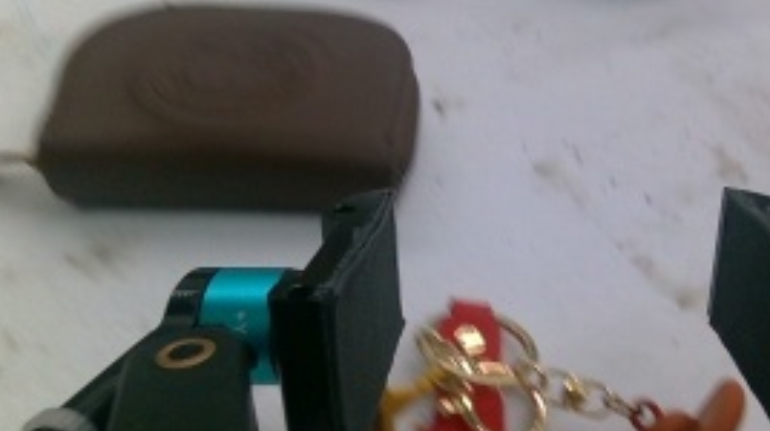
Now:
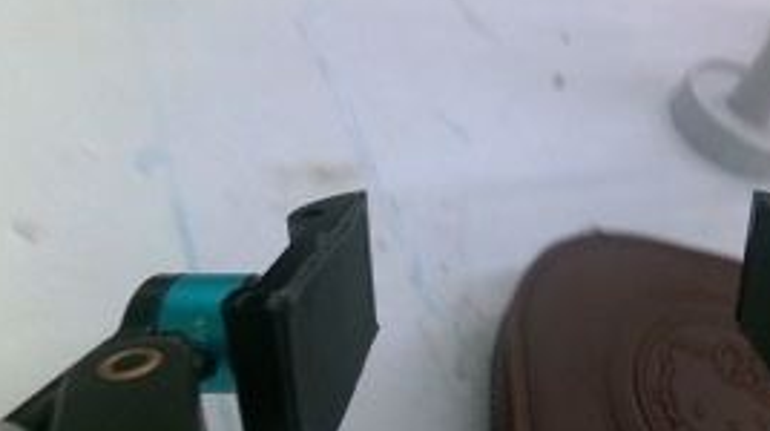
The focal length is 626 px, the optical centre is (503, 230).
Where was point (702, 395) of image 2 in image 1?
[214, 72]
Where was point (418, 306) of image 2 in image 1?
hidden
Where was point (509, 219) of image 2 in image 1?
hidden
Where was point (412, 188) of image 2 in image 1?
[67, 32]
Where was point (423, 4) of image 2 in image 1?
out of view
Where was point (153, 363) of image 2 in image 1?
on the gripper
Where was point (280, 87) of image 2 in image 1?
out of view
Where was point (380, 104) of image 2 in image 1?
out of view
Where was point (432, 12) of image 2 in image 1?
out of view
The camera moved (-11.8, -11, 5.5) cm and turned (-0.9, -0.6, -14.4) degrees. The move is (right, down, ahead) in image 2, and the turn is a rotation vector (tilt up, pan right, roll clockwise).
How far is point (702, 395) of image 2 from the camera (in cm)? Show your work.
Same point in image 1: (214, 72)
Lens distortion: small
With the camera's turn undone = (214, 72) rotated by (0.9, 0.6, 14.4) degrees = (270, -4)
Parallax in x = 270 - 702 = -432 px
Pixels from centre = 270 - 503 = -233 px
Depth = (focal length · move right - pixels from centre · move ahead) / parallax = (626 · (-11.8) - (-233) · 5.5) / (-432) = (-7386.8 - (-1281.5)) / (-432) = -6105.3 / (-432) = 14.1 cm
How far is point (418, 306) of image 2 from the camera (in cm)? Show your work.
Same point in image 1: hidden, so can't triangulate
Depth by eye ≈ 16.6 cm
